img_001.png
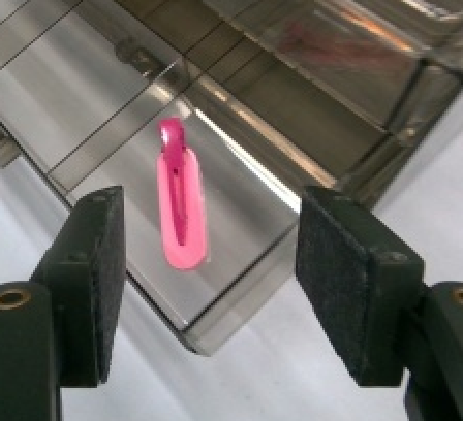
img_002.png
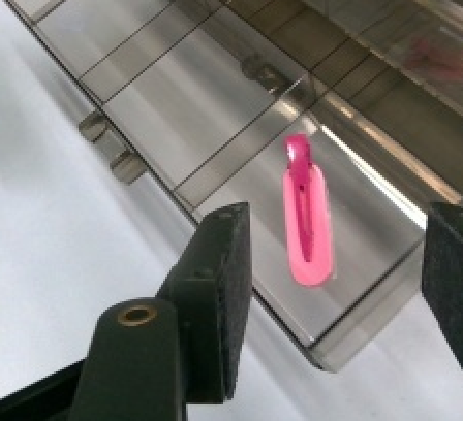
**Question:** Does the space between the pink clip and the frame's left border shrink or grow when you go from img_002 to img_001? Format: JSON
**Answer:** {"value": "shrink"}

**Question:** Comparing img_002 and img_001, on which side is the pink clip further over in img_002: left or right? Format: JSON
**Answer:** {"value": "right"}

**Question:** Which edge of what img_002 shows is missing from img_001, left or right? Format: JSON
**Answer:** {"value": "left"}

